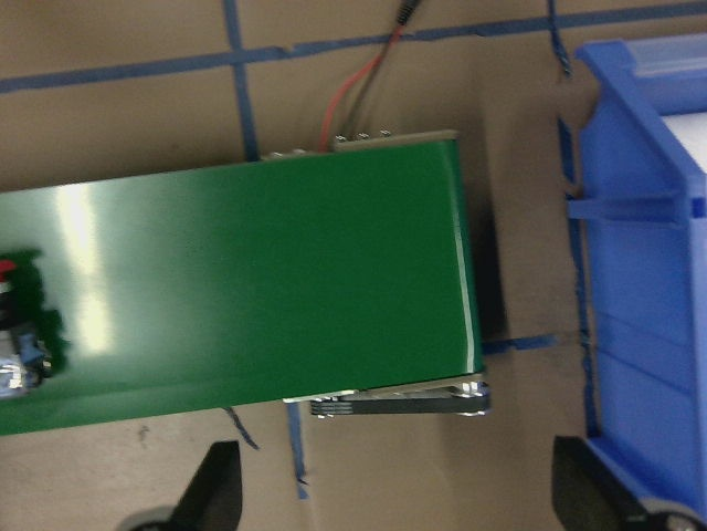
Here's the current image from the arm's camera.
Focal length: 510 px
Q: Does the camera see the spot at (x=113, y=367) from a shorter distance than the spot at (x=214, y=27)?
(1) No
(2) Yes
A: (2) Yes
Q: Find the distance between the spot at (x=444, y=289) and the camera.
(1) 56.1 cm
(2) 32.7 cm
A: (2) 32.7 cm
Q: what's the real distance the spot at (x=639, y=288) to the spot at (x=162, y=350)
(1) 17.6 cm
(2) 10.0 cm
(3) 30.7 cm
A: (3) 30.7 cm
Q: depth of the spot at (x=71, y=324)
(1) 144.8 cm
(2) 31.9 cm
(3) 67.9 cm
A: (2) 31.9 cm
Q: What's the distance to the spot at (x=639, y=288) from the camera position?
(1) 73.3 cm
(2) 33.4 cm
(3) 161.2 cm
(4) 354.3 cm
A: (2) 33.4 cm
